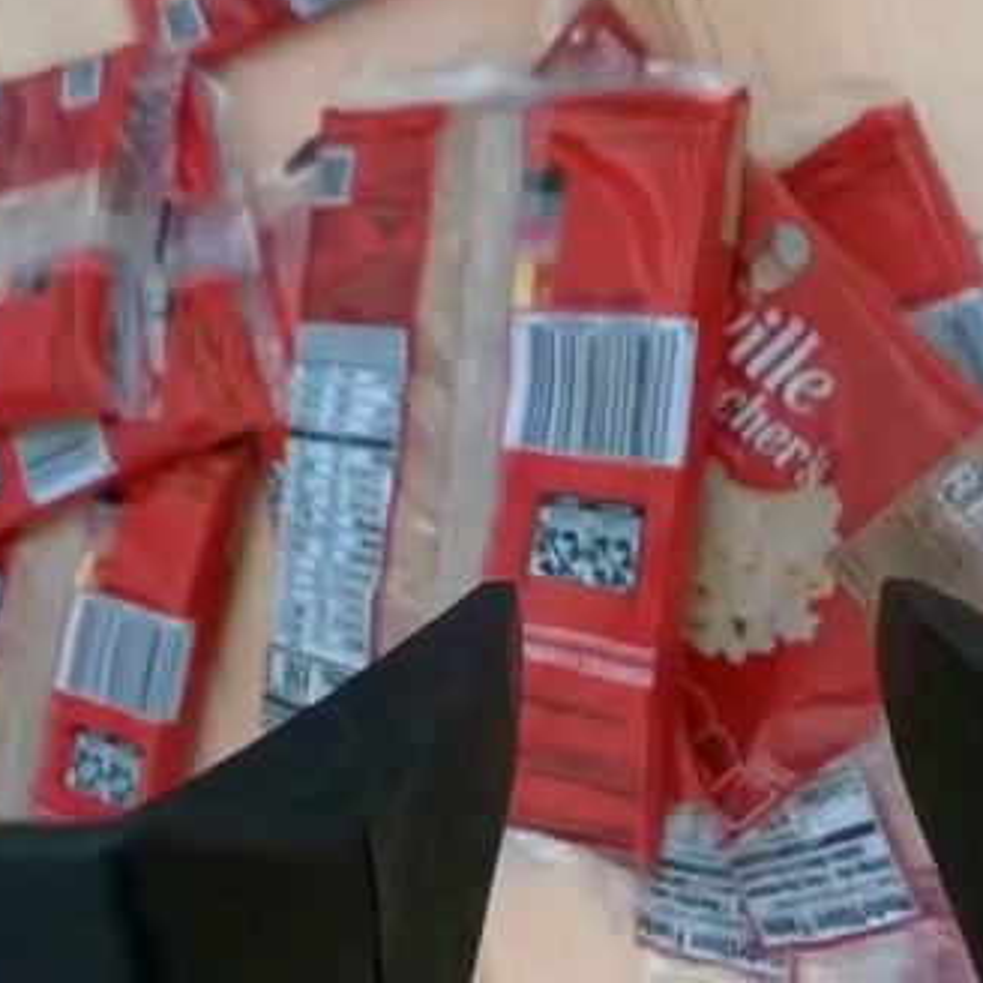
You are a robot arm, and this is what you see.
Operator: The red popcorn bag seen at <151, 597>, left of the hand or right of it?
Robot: left
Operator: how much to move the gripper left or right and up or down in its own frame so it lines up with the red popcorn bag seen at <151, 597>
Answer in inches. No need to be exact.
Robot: left 5 inches; down 3 inches
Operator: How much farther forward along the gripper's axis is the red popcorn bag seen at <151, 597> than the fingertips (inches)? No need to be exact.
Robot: 5 inches
